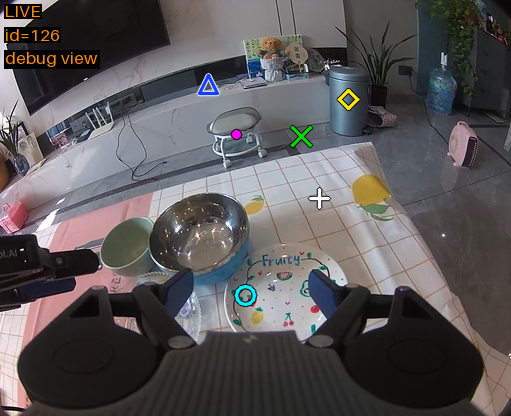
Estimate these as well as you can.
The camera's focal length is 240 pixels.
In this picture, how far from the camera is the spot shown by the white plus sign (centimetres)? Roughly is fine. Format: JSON {"answer_cm": 38}
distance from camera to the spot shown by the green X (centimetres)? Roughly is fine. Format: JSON {"answer_cm": 137}
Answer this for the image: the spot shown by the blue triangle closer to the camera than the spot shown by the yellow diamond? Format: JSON {"answer": false}
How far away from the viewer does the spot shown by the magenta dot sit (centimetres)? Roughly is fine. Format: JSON {"answer_cm": 115}
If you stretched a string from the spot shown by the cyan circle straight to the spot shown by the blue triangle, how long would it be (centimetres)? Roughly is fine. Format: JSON {"answer_cm": 153}
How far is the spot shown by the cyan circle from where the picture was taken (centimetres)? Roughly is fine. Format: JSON {"answer_cm": 28}
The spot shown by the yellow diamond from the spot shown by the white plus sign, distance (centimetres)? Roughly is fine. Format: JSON {"answer_cm": 107}
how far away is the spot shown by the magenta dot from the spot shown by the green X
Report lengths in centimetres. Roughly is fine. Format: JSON {"answer_cm": 44}
